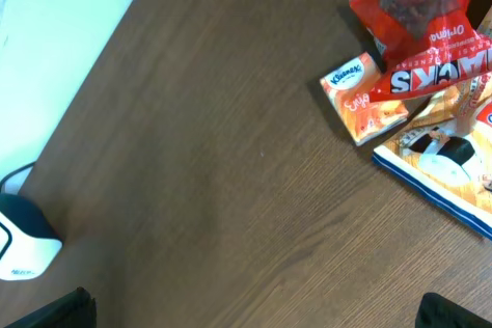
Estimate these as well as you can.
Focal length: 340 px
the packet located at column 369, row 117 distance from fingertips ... 10.1 in
